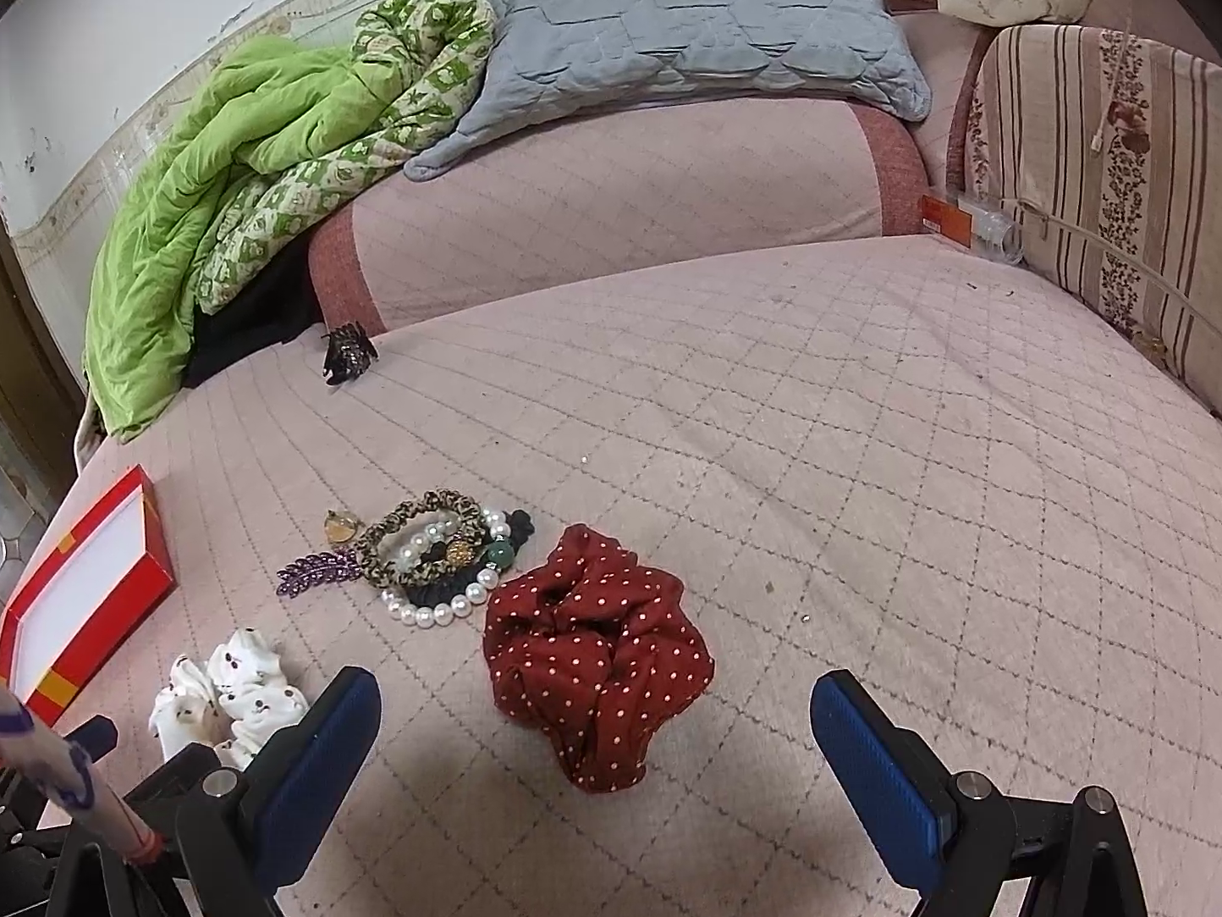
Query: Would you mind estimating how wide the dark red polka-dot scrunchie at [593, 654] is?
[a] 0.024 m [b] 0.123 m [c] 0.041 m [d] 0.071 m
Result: d
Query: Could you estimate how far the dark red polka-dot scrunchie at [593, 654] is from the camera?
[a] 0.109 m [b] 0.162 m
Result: b
